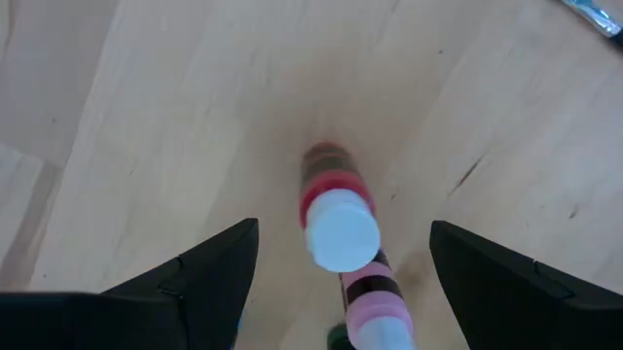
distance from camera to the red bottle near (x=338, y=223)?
4.5in

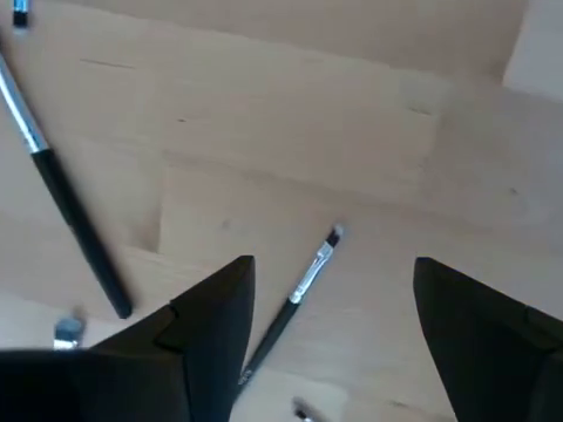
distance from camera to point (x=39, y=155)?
6.3in

